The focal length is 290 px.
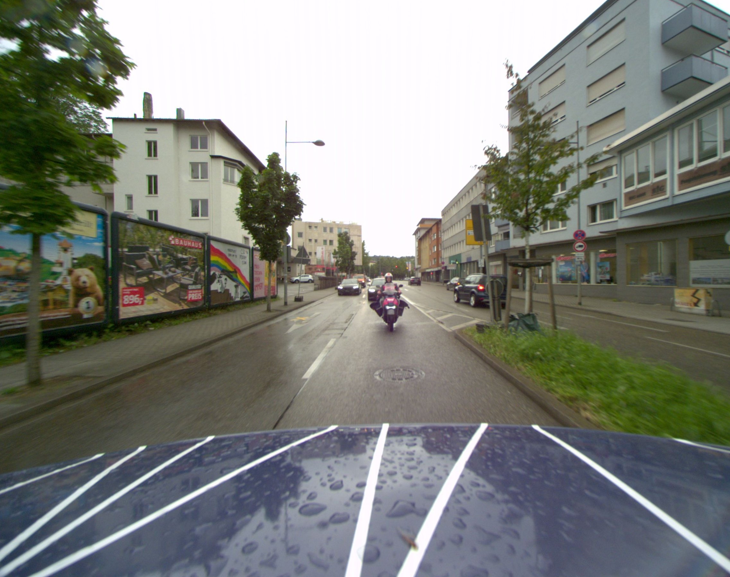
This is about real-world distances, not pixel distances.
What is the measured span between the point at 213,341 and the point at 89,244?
3.44 metres

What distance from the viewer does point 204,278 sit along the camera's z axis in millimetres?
11350

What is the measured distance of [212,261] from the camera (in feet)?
38.8

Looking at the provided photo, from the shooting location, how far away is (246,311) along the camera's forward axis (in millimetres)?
13949

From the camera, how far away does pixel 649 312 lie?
39.8 feet

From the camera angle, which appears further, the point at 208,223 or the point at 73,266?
the point at 208,223

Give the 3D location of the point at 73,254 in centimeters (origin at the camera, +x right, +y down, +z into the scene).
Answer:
(-626, -75, 679)

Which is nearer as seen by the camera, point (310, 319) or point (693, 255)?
point (310, 319)

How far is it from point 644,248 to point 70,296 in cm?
2432

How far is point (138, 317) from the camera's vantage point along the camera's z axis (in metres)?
8.47

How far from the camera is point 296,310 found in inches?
603

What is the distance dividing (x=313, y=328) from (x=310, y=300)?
1065cm

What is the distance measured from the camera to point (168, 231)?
31.0 ft

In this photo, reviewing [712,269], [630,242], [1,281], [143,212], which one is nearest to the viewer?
[1,281]

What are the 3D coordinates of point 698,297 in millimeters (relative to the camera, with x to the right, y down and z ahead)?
(13270, 381, 10582)

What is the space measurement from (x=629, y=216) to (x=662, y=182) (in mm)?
2277

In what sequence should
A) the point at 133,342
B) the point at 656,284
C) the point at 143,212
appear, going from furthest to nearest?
the point at 143,212 > the point at 656,284 > the point at 133,342

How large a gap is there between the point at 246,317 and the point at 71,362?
19.7 feet

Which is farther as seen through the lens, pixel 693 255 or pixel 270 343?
pixel 693 255

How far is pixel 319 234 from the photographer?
247 feet

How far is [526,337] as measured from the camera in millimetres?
5206

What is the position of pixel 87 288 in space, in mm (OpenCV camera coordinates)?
(-6194, -7, 7071)

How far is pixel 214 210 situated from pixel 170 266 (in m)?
27.1
